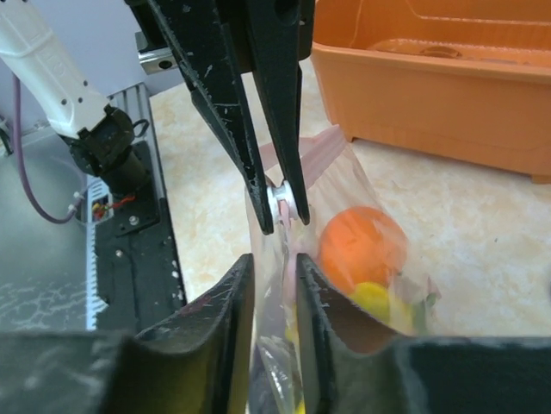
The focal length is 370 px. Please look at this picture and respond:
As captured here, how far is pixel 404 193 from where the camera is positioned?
478mm

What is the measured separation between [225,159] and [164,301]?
243mm

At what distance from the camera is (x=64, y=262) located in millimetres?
552

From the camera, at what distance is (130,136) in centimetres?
53.8

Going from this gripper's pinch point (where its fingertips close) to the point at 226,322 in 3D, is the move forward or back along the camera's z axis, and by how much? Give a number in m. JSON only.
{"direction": "back", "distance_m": 0.057}

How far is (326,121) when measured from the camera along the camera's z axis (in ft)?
1.96

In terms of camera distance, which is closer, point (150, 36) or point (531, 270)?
point (150, 36)

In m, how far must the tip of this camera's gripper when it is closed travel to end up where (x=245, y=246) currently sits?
0.35

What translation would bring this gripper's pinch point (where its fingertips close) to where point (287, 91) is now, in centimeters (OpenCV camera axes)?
(0.4, -6.0, -2.3)

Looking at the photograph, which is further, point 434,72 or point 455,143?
point 455,143

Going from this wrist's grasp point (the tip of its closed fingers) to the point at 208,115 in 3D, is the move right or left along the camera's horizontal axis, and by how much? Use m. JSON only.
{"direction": "left", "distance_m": 0.030}

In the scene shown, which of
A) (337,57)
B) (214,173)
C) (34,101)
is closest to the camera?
(337,57)

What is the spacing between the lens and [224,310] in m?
0.09

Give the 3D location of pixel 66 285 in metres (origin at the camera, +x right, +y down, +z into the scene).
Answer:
(-0.292, 0.110, 0.523)

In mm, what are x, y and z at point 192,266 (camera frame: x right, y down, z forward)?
(-110, 79, 498)

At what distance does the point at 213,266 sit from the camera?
489 mm

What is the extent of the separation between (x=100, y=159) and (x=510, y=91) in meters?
0.49

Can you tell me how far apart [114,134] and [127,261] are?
0.18 meters

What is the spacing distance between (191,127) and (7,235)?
0.35 meters

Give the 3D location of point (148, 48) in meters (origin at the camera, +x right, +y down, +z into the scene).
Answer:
(-0.056, -0.069, 0.165)

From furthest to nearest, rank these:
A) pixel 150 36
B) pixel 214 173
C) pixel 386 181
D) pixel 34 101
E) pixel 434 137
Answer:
pixel 34 101
pixel 214 173
pixel 386 181
pixel 434 137
pixel 150 36

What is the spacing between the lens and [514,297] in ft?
1.21

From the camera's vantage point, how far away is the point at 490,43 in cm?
56.2

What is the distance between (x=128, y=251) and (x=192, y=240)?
0.10 metres

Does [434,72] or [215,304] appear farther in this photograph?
[434,72]

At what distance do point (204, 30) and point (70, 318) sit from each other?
0.49 meters

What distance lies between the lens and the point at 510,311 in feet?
1.19
